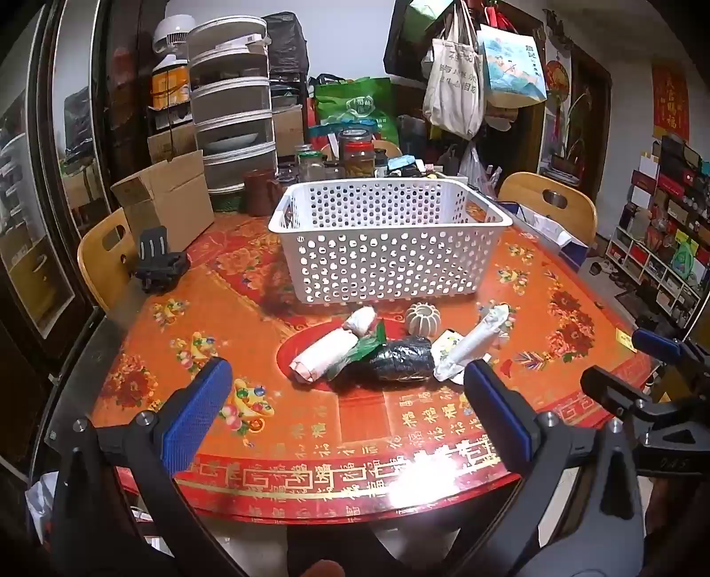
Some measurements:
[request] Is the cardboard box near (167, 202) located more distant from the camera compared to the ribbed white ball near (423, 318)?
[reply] yes
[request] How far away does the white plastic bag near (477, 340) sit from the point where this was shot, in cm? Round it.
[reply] around 24 cm
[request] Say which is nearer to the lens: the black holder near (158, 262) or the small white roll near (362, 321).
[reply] the small white roll
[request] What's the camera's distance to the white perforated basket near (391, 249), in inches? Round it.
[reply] around 12 in
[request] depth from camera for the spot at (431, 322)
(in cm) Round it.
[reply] around 30 cm
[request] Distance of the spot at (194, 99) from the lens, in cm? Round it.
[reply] around 53 cm
